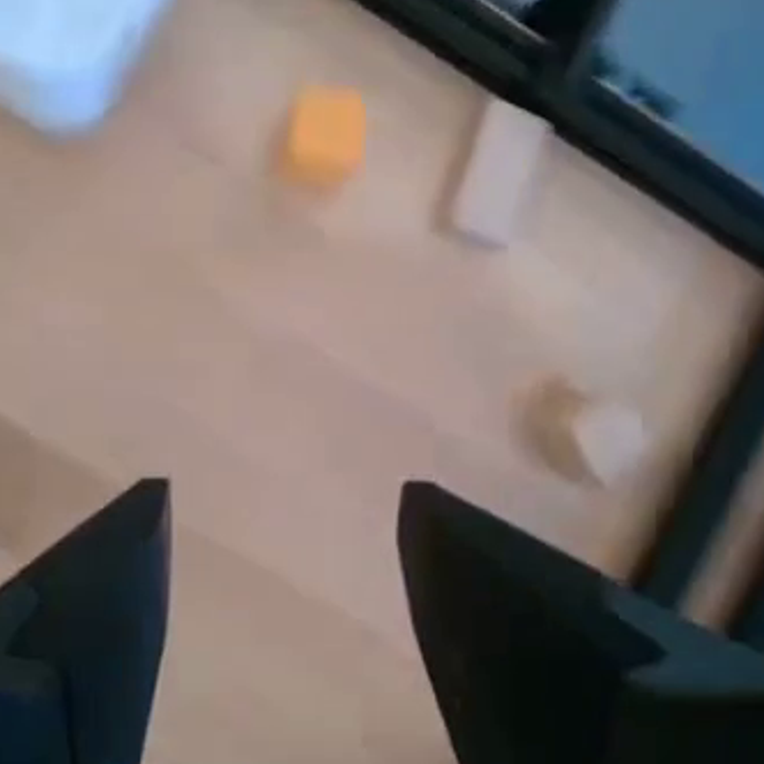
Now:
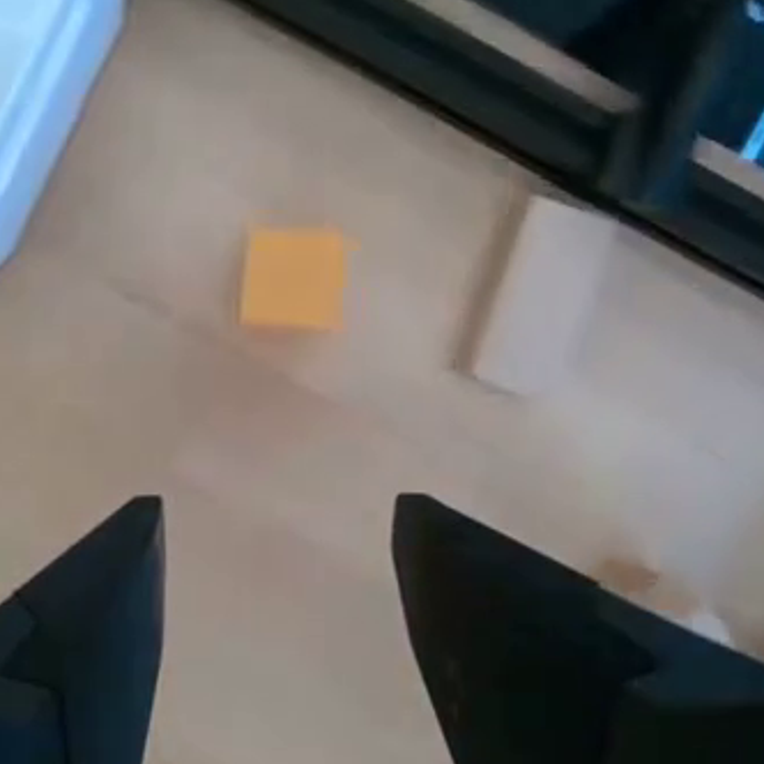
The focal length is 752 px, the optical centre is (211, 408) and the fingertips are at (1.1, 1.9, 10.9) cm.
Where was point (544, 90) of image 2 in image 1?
[491, 18]
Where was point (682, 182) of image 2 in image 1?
[588, 91]
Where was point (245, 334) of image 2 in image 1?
[279, 185]
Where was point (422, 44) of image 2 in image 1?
out of view
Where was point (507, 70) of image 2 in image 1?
[464, 1]
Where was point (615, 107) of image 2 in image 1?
[542, 36]
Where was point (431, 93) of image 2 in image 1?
[413, 17]
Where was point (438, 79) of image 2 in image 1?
[418, 5]
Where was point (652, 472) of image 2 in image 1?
[577, 314]
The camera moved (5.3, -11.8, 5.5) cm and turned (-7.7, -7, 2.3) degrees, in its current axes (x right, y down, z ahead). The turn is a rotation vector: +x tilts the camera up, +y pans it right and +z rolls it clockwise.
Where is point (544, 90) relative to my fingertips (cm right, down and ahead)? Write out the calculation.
Match in image 1: (491, 18)
Lens distortion: small
With the camera's turn undone = (491, 18) rotated by (7.7, 7, -2.3) degrees = (612, -164)
Shift in y = -164 - 90 = -254 px
Pixels from centre = -164 - 408 = -572 px
Depth = (focal length * move down - pixels from centre * move ahead) / shift = (752 * (-11.8) - (-572) * 5.5) / (-254) = (-8873.6 - (-3146)) / (-254) = -5727.6 / (-254) = 22.5 cm
Right of the camera: about 10.1 cm
Down from the camera: about -9.6 cm
Offset = (right, down, depth) - fingertips = (10.1, -9.6, 22.5) - (1.1, 1.9, 10.9) = (9.0, -11.5, 11.6) cm
Would the fingertips close on that exact spot? no
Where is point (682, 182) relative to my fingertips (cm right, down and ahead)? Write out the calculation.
Match in image 1: (588, 91)
Lens distortion: small
With the camera's turn undone = (588, 91) rotated by (7.7, 7, -2.3) degrees = (728, -86)
Shift in y = -86 - 182 = -268 px
Pixels from centre = -86 - 408 = -494 px
Depth = (focal length * move down - pixels from centre * move ahead) / shift = (752 * (-11.8) - (-494) * 5.5) / (-268) = (-8873.6 - (-2717)) / (-268) = -6156.6 / (-268) = 23.0 cm
Right of the camera: about 14.6 cm
Down from the camera: about -6.9 cm
Offset = (right, down, depth) - fingertips = (14.6, -6.9, 23.0) - (1.1, 1.9, 10.9) = (13.5, -8.8, 12.1) cm
Would the fingertips close on that exact spot? no
